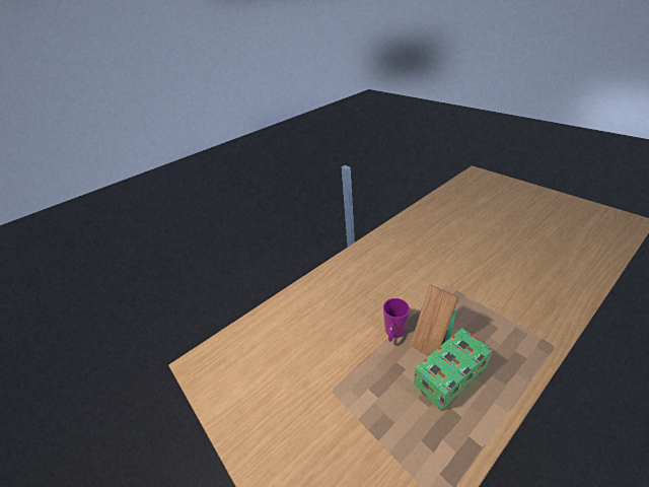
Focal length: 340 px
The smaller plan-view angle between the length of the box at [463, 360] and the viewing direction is 58°.
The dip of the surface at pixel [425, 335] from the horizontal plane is 67°.
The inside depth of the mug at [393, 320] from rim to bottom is 9.6 cm.
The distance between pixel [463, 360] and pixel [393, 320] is 20.2 cm.
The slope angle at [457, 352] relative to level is 0°.
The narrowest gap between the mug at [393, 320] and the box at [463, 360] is 11.1 cm.
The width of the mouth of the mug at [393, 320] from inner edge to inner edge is 6.8 cm.
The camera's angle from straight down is 52°.
